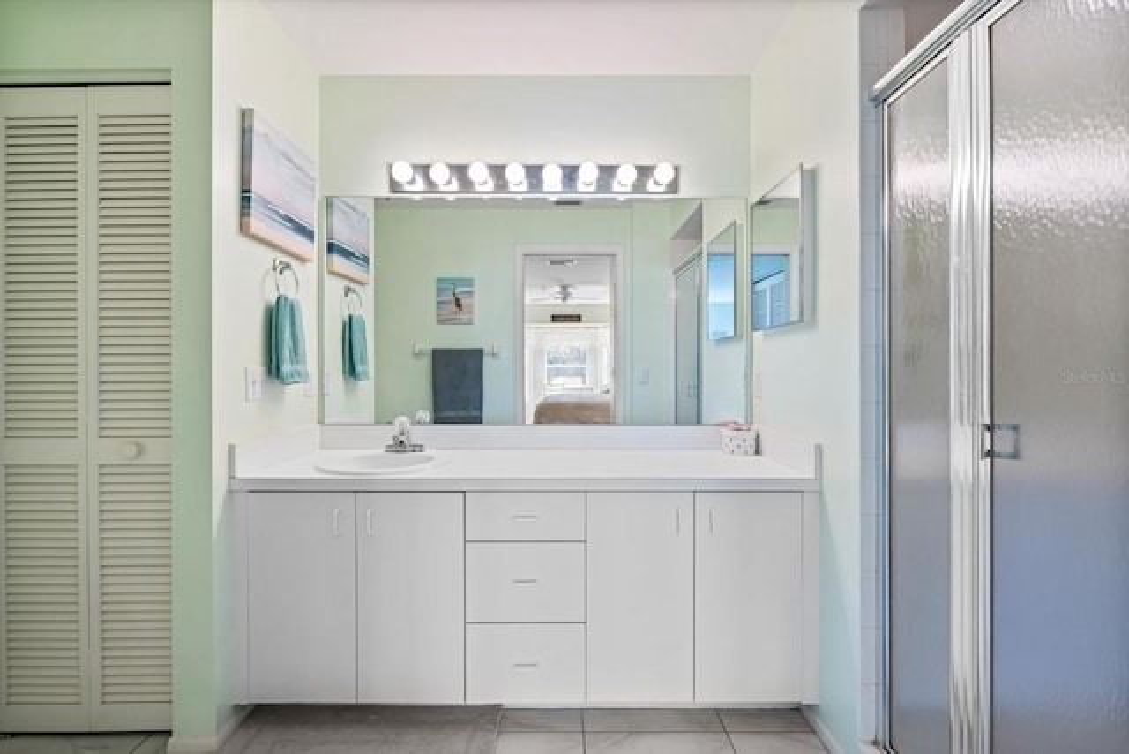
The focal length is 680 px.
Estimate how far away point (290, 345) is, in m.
2.299
